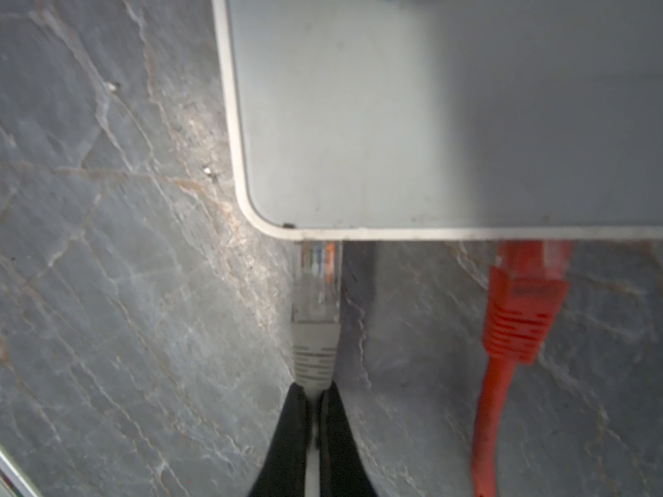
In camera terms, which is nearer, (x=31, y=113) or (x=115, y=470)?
(x=31, y=113)

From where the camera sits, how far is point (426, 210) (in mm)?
67

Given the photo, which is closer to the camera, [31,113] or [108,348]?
[31,113]

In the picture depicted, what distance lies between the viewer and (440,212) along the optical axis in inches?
2.66

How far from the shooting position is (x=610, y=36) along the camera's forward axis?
65mm

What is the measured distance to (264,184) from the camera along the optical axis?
0.064 m

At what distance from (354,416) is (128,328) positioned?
91 millimetres

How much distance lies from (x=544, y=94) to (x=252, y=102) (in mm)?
64

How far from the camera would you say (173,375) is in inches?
4.26

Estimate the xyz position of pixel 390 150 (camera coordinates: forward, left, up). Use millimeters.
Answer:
(64, -13, 21)

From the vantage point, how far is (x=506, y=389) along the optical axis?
0.098 metres

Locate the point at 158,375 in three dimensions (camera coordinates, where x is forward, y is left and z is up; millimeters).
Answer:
(109, 70, -48)

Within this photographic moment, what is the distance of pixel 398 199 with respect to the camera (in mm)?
66

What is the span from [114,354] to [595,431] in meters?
0.175

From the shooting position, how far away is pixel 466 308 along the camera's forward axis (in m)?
0.089

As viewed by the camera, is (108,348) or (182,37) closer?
(182,37)

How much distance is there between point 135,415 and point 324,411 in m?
0.098
